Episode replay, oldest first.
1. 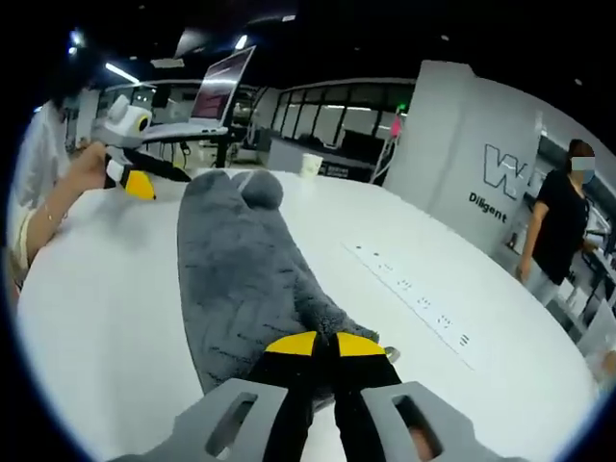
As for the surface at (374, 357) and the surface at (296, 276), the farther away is the surface at (296, 276).
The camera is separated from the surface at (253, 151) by 4.18 m.
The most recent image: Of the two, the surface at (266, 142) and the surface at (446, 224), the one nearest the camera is the surface at (446, 224).
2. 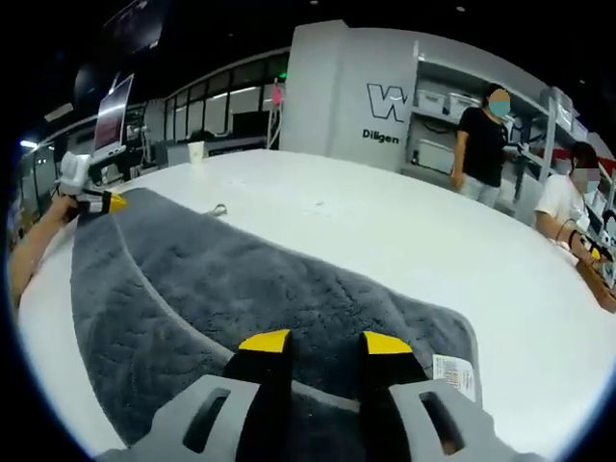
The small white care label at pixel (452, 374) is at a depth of 0.09 m.
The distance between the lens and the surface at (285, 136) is 2.50 m.
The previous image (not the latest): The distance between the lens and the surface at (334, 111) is 4.00 m.
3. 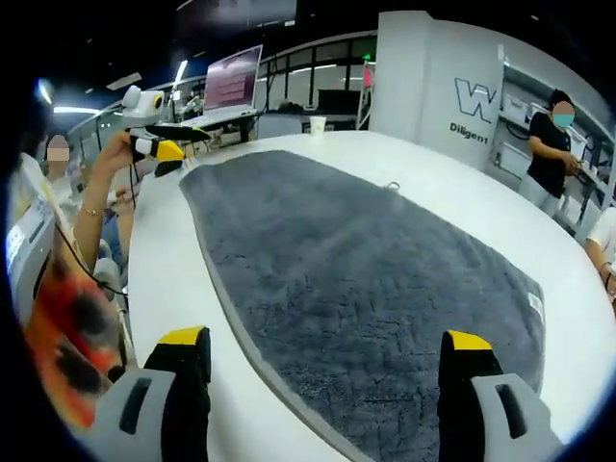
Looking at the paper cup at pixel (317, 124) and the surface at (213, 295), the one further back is the paper cup at pixel (317, 124).
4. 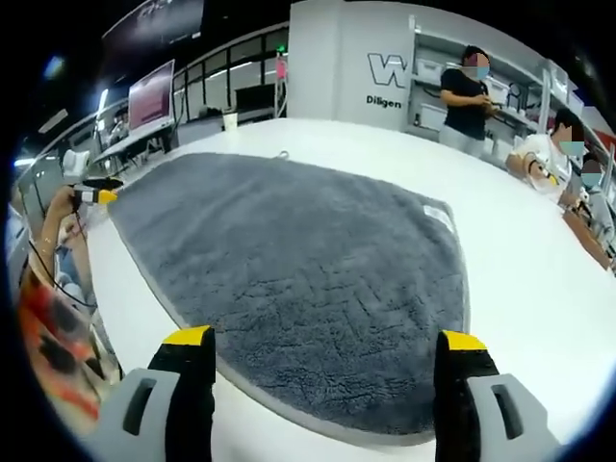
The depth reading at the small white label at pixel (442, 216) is 0.25 m.
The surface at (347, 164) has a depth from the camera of 0.40 m.
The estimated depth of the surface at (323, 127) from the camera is 0.81 m.
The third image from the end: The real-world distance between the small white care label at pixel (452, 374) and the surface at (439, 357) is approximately 0.02 m.
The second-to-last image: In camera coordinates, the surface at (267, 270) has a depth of 0.20 m.
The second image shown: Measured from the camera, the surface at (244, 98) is 3.13 m away.
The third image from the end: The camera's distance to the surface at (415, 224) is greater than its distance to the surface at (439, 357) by 0.22 m.
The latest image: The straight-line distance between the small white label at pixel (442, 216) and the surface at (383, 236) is 0.12 m.
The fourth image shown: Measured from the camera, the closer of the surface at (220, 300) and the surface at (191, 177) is the surface at (220, 300).
